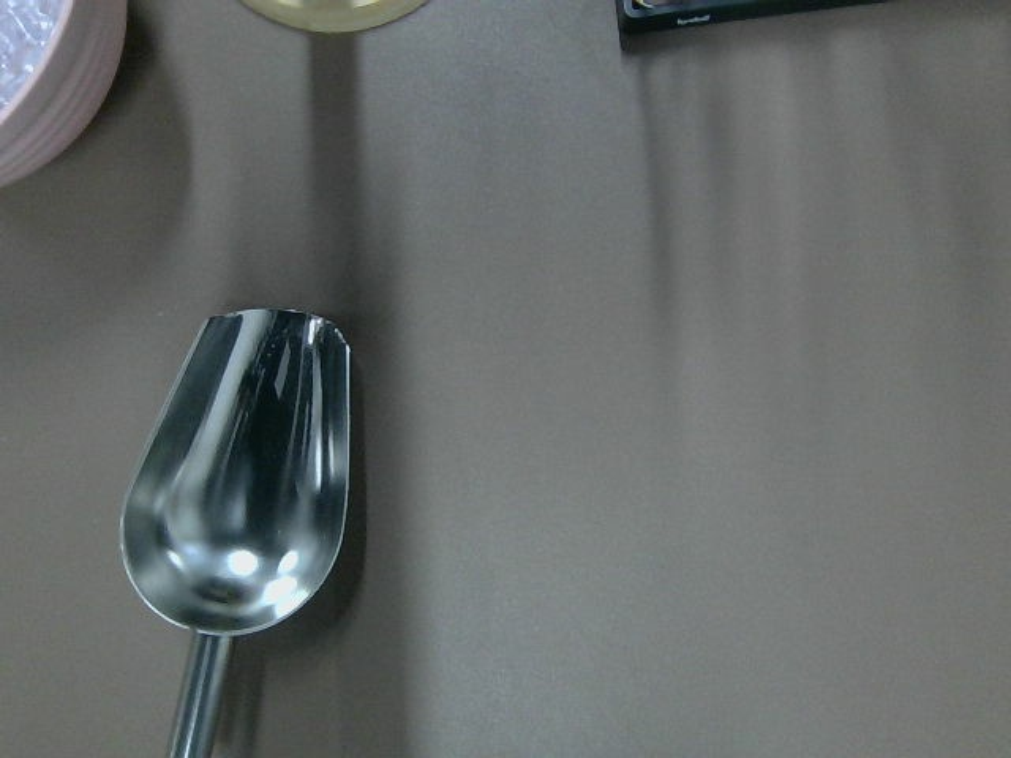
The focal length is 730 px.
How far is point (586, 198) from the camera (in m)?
0.360
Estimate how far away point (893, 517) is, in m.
0.358
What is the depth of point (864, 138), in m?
0.359
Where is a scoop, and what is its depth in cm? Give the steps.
Location: (237, 498)
Opposite edges: (130, 490), (328, 571)
Size in pixels = √((328 - 130)² + (571 - 490)²) = 214 px
Physical size ≈ 9.6 cm
Distance = focal length · physical size / size in pixels = 730 · 9.6 / 214 = 32.7 cm
